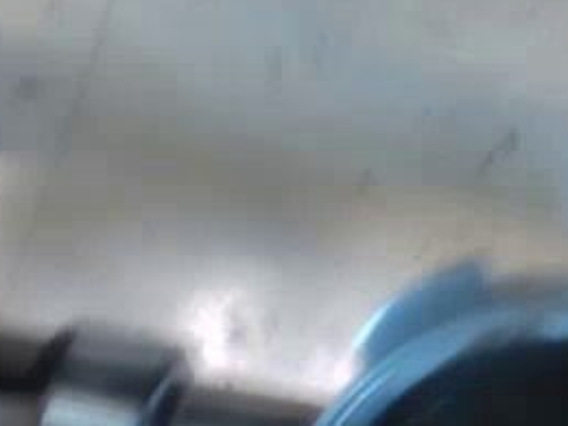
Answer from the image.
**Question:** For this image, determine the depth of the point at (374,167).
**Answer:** Approx. 0.283 m

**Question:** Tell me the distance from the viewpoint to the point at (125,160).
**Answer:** Approx. 0.301 m

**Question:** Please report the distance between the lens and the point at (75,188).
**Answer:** Approx. 0.305 m

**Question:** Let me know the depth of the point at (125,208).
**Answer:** Approx. 0.302 m

